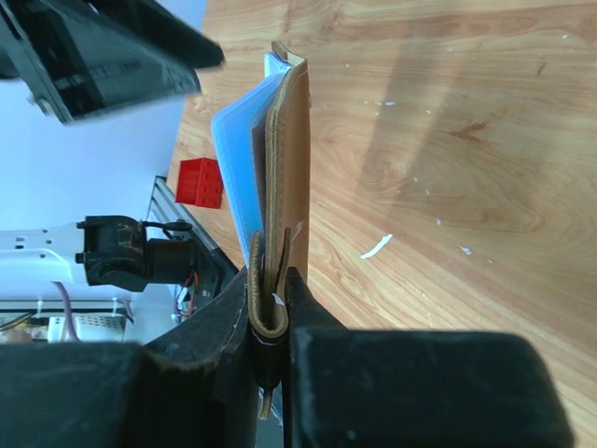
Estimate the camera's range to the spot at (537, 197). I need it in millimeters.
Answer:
I'd say 204 mm.
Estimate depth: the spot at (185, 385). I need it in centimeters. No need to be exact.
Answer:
Its depth is about 4 cm.
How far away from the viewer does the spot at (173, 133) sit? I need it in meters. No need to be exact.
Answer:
Approximately 0.79 m.
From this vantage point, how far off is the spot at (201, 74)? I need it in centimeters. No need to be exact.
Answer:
Around 66 cm.
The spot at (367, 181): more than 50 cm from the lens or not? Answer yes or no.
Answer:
No
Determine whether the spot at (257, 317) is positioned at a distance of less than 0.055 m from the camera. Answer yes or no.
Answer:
No
